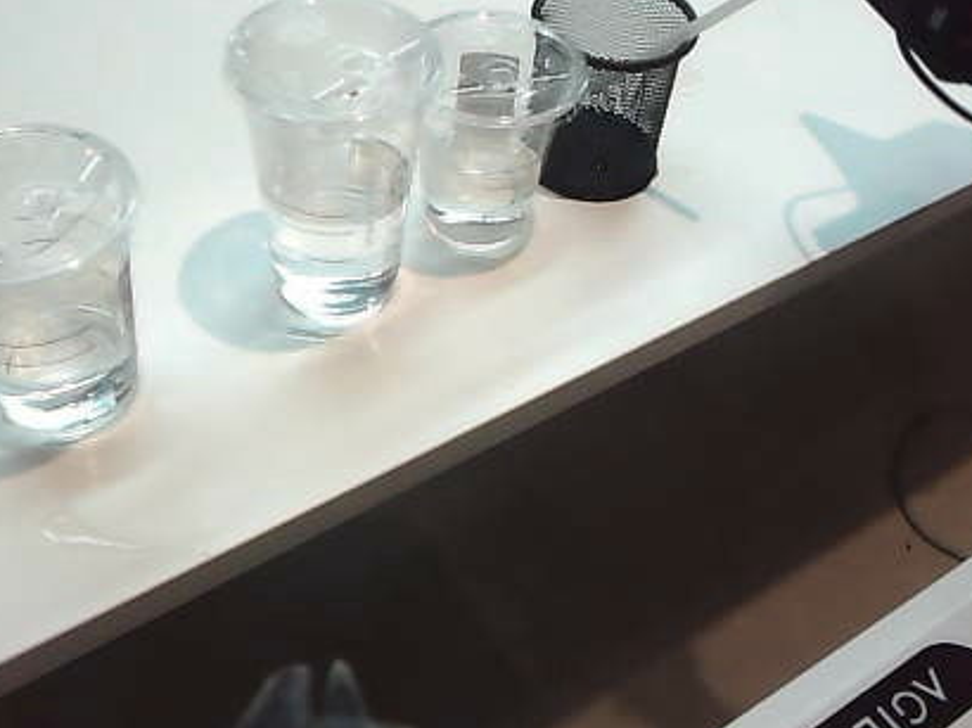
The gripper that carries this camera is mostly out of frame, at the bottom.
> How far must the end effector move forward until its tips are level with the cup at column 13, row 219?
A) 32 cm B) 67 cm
A
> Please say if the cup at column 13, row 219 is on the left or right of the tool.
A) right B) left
B
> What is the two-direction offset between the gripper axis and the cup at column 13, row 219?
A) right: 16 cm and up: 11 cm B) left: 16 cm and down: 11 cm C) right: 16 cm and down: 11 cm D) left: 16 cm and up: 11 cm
B
